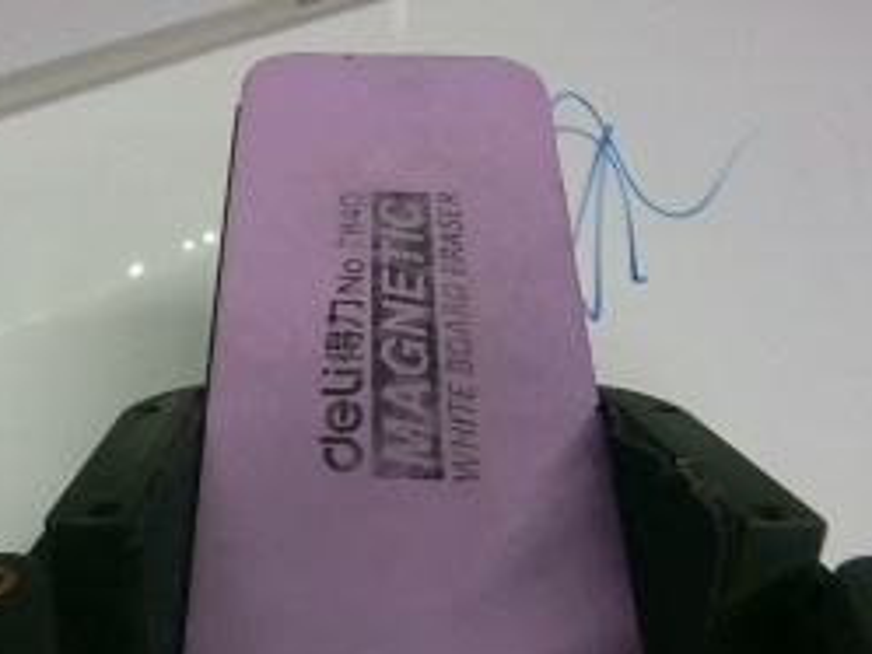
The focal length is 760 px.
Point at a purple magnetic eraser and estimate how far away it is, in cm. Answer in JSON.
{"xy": [414, 641], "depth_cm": 7.8}
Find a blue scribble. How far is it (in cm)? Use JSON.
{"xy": [607, 162], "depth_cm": 23.2}
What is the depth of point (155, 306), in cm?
18.7
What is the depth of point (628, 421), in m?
0.087
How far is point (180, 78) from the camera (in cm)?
23.5
